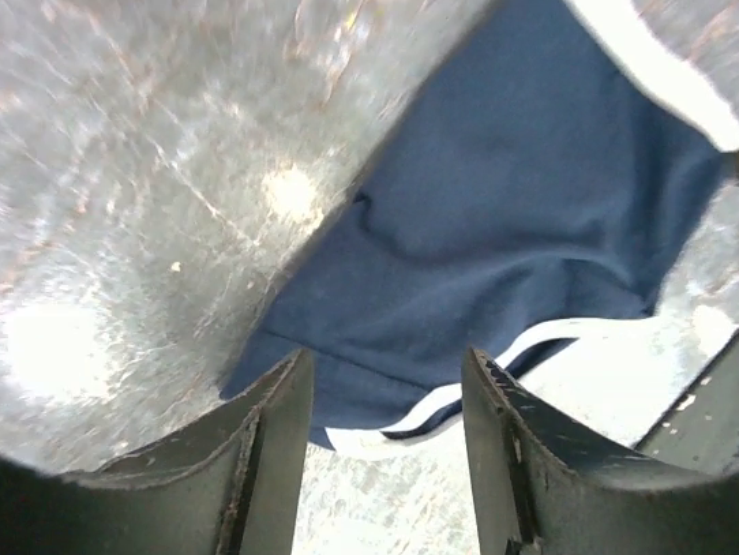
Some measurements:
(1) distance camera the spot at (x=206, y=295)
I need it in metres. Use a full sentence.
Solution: Relative to the camera, the spot at (x=206, y=295) sits at a depth of 0.189 metres.
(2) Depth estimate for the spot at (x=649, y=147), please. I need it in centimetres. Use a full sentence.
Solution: Along the camera's viewing axis, the spot at (x=649, y=147) is 24.1 centimetres out.
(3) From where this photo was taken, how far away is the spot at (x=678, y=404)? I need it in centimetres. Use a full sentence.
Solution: The spot at (x=678, y=404) is at a depth of 28.7 centimetres.
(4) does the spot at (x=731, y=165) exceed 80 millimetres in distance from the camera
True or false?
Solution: true
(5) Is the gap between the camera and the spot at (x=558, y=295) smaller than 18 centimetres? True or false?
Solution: false
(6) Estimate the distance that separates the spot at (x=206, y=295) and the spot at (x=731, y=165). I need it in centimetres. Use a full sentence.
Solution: A straight line from the spot at (x=206, y=295) to the spot at (x=731, y=165) would be 18.4 centimetres long.
